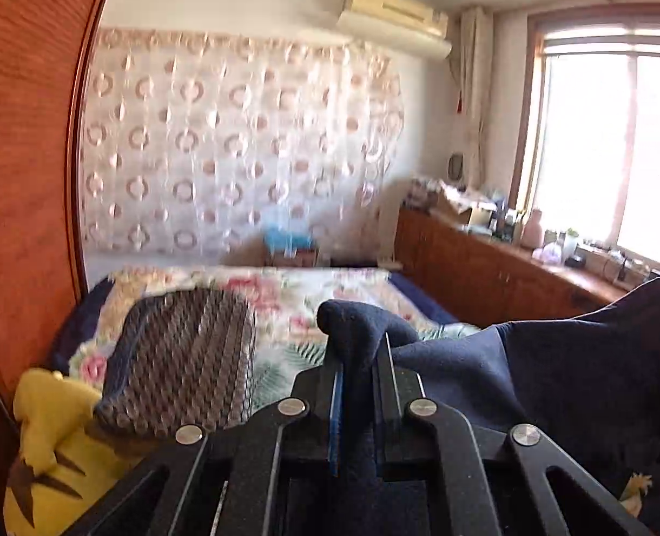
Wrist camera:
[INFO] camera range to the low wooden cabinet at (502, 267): 1.63 m.
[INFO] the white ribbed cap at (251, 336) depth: Not in view.
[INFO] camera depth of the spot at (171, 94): 1.70 m.
